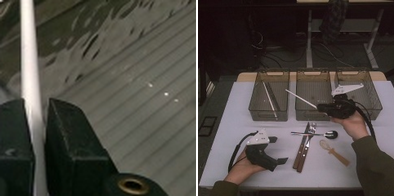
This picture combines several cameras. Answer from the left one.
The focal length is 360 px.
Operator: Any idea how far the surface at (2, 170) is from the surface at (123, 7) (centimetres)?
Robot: Straight line: 21.9 cm.
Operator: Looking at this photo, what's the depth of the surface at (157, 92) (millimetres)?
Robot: 285 mm, roughly.
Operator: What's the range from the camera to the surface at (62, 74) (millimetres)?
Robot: Estimated at 263 mm.
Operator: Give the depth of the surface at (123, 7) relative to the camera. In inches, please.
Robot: Estimated at 10.7 in.
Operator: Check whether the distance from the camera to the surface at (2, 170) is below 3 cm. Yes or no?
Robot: No
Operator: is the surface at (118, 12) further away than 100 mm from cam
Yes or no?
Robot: Yes
